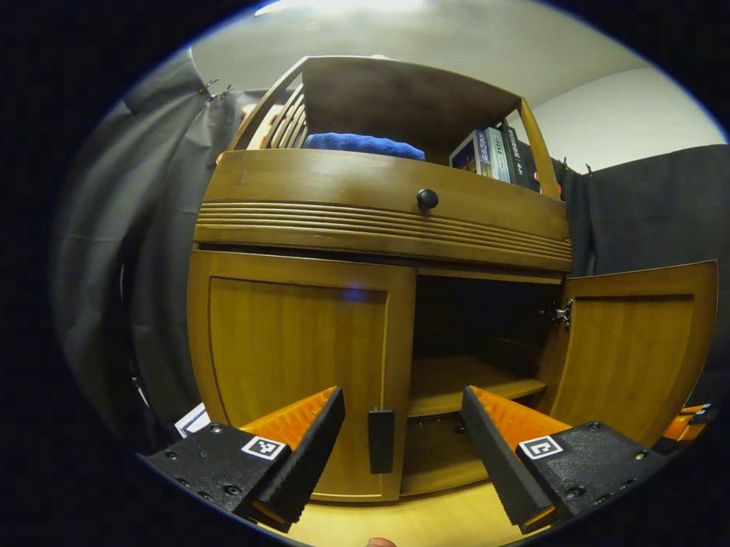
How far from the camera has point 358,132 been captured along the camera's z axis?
653 mm

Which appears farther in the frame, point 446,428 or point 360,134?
point 360,134

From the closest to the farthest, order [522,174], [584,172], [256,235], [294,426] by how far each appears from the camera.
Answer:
[294,426]
[256,235]
[522,174]
[584,172]

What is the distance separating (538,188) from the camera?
0.40m

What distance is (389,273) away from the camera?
266 mm

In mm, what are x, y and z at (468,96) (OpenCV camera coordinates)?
(237, -529, 428)

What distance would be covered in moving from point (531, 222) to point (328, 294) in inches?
11.63

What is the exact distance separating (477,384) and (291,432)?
360 millimetres

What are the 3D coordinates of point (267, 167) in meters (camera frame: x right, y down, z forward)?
(-0.123, -0.143, 0.253)

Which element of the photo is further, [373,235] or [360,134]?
[360,134]

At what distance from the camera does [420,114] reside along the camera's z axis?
53.8 centimetres

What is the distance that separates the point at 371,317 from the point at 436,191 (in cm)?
18.7

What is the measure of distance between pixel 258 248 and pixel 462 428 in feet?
2.34

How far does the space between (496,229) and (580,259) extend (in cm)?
90.7

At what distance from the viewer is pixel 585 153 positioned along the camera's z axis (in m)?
0.80

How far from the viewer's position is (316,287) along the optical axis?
25.8 centimetres

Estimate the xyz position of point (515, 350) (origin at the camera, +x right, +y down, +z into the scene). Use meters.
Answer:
(0.289, 0.175, 0.389)

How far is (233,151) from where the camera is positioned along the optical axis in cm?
25.1

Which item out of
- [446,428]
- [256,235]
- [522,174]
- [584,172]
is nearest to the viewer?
[256,235]

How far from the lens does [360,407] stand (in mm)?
257

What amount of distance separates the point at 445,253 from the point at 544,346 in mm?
273

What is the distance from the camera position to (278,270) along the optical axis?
0.25 meters

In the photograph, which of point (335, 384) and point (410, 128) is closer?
point (335, 384)
